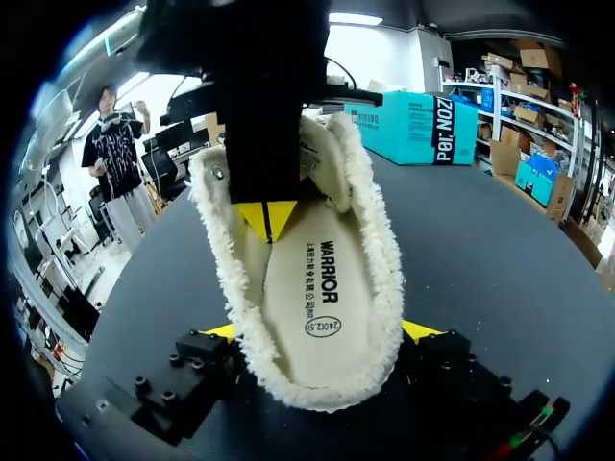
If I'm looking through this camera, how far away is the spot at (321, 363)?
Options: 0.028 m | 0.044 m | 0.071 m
0.071 m
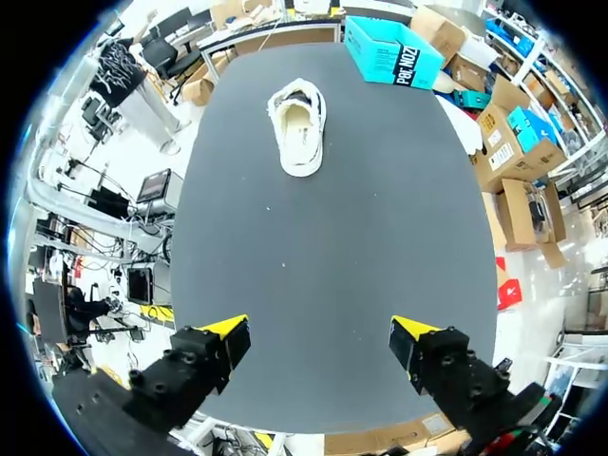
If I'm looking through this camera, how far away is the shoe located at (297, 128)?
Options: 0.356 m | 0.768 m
0.356 m
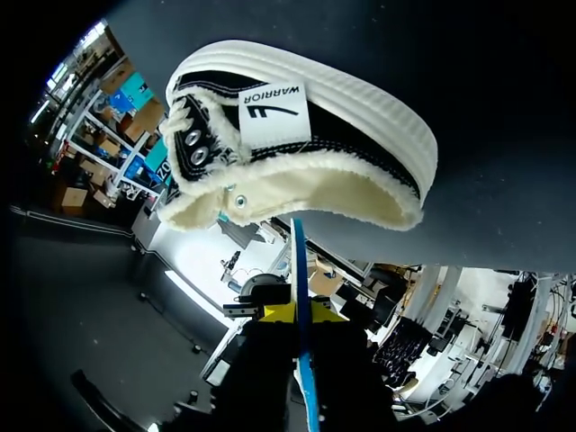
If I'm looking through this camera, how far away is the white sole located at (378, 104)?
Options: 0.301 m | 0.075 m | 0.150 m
0.075 m
